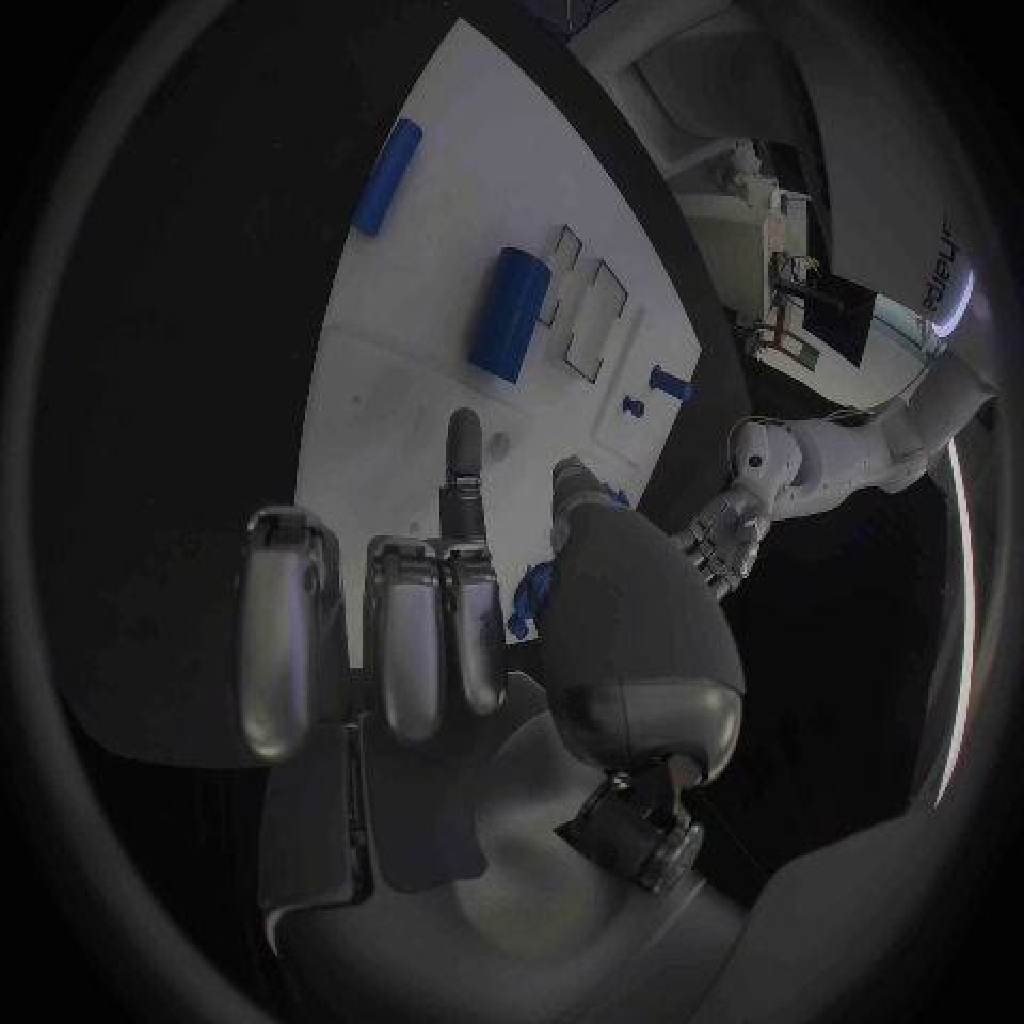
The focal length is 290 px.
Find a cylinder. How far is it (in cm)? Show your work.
Position in the image: (521, 282)
Opposite edges: (491, 371), (528, 255)
Size in the image = sqrt((528 - 491)**2 + (371 - 255)**2) = 122 px
Actual size ~ 5.7 cm
Depth = focal length * actual size / size in the image = 290 * 5.7 / 122 = 13.5 cm
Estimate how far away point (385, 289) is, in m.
0.129
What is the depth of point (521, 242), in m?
0.153
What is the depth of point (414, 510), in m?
0.189
